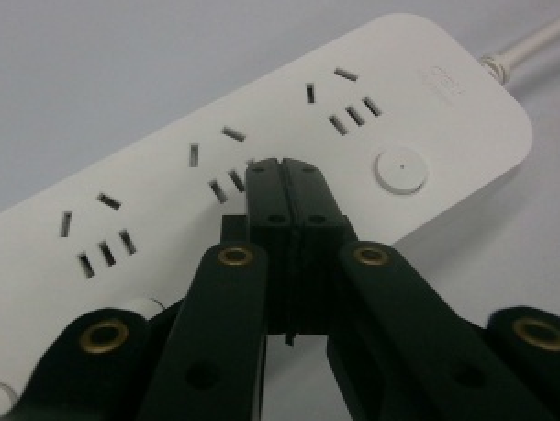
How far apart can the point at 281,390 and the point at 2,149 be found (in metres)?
0.145

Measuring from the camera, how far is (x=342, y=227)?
3.30 inches

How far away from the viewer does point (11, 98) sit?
0.167 meters

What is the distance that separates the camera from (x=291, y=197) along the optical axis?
0.307ft

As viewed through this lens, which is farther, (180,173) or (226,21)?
(226,21)

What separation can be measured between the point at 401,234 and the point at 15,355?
10.8 cm

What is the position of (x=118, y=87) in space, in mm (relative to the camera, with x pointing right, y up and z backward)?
(-70, 54, -169)

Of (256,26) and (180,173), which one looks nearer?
(180,173)

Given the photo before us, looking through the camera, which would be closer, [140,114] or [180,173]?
[180,173]

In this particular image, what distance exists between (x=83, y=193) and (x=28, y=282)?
1.13 inches

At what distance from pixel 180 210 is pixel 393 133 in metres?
0.069

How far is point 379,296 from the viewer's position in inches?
2.68

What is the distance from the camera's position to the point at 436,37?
139 mm

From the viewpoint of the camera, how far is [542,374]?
0.189 ft

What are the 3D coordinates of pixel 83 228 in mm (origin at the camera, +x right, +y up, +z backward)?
(-57, -5, -111)

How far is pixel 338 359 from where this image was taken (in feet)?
0.264

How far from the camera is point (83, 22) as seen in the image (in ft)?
0.600

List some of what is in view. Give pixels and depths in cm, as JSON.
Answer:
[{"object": "round white button", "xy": [399, 168], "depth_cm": 12.0}]
